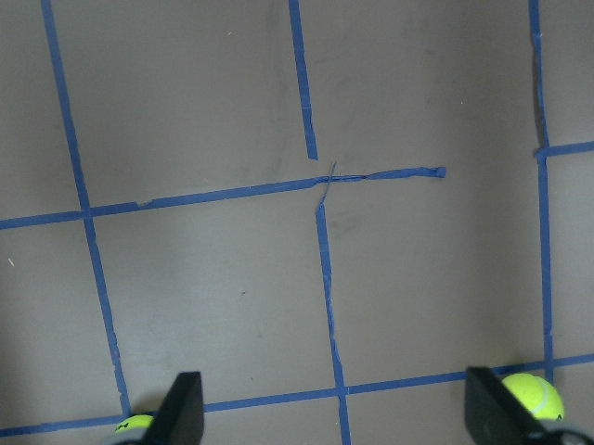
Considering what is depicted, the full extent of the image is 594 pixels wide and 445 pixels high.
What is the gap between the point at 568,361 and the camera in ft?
1.597

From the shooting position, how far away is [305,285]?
469 millimetres

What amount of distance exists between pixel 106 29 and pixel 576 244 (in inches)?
21.21

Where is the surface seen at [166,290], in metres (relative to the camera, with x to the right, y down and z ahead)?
(-0.143, 0.072, 0.468)

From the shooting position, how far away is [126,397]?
48.6cm

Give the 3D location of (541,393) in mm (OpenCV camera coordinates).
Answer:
(252, 176, 445)

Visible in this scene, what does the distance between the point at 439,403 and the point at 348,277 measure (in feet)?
0.603

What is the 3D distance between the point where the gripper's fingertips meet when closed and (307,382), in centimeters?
34.7

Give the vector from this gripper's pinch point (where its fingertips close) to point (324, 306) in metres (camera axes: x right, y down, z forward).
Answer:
(0.016, 0.032, 0.312)

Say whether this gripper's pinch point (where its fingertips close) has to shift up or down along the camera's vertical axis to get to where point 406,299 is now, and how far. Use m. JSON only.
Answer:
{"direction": "down", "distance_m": 0.025}

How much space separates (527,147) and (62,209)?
49.2cm

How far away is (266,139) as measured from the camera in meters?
0.445

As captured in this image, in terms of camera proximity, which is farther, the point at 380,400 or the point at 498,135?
the point at 380,400

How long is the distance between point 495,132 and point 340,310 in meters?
0.249

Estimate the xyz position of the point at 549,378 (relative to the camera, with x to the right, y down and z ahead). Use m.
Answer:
(0.287, 0.176, 0.489)

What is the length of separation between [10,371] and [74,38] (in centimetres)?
36.7

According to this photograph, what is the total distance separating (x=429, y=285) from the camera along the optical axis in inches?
18.53

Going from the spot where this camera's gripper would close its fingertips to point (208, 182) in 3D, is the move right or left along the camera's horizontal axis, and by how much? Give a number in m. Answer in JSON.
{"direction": "left", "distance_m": 0.106}

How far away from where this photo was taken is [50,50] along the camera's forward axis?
0.428 meters

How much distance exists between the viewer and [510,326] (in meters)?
0.479

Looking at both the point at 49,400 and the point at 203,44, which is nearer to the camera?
the point at 203,44

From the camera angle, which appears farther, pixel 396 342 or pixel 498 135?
pixel 396 342

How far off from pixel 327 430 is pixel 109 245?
12.61 inches

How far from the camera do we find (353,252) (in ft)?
1.522

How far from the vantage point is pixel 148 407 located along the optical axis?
48.8 centimetres
